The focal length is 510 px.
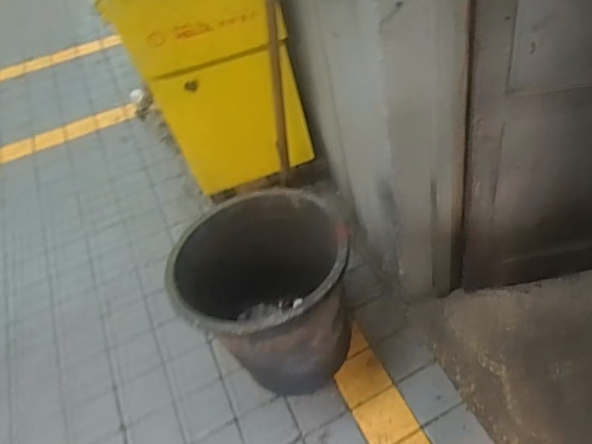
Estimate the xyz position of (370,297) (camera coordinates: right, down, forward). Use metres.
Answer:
(0.265, 0.268, 1.786)

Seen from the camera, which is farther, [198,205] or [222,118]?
[198,205]

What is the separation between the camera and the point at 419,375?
5.045 feet

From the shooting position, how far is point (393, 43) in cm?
103.2

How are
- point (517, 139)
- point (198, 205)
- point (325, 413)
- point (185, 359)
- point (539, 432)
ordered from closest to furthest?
point (517, 139), point (539, 432), point (325, 413), point (185, 359), point (198, 205)

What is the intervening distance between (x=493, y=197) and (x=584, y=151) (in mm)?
312

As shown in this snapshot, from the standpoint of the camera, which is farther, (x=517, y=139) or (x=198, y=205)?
(x=198, y=205)

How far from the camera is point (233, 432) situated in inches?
61.29

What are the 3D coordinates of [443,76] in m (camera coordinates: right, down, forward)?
(0.328, -0.327, 1.105)

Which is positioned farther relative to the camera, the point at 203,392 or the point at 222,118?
the point at 222,118

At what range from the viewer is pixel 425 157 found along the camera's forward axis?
1.267m

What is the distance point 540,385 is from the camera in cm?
139.1

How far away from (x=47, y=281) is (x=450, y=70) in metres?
1.759

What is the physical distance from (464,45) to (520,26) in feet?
0.401

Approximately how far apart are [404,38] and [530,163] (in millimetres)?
519

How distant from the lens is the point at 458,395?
4.801 ft

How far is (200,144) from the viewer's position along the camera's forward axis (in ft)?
6.378

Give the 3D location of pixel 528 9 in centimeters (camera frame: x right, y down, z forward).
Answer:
(46.8, -43.1, 96.7)

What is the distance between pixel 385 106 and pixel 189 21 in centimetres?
73.7

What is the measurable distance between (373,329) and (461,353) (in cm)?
30.6

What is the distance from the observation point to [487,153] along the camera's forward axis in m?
1.211

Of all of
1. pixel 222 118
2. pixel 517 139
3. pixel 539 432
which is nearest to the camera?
pixel 517 139

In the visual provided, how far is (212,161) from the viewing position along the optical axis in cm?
199.5
